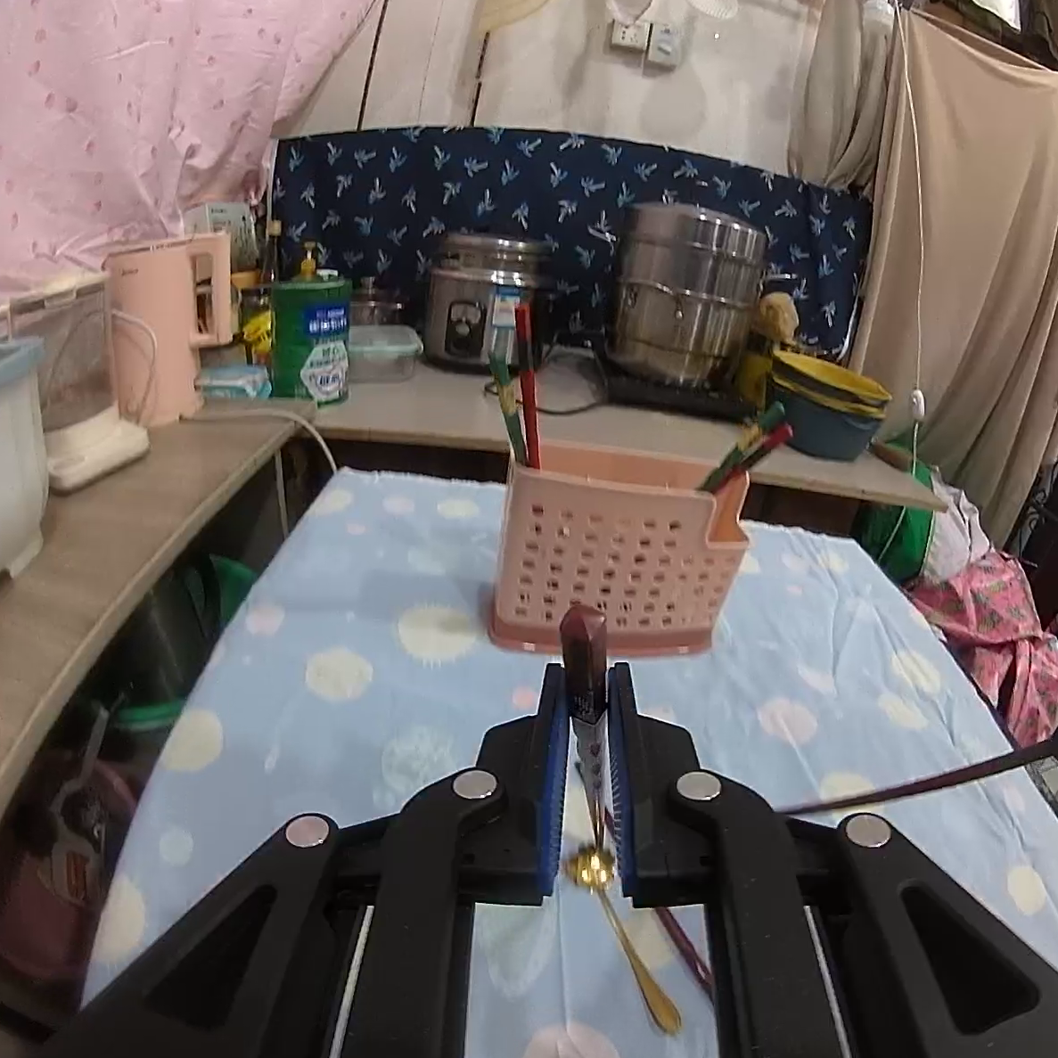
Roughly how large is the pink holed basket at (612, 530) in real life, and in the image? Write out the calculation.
Physical size ≈ 15.3 cm
Edges: (610, 651), (636, 453)
Size in the image = √((636 - 610)² + (651 - 453)²) = 200 px
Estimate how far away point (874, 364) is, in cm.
115.4
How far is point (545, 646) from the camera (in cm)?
40.9
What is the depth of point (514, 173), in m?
1.011
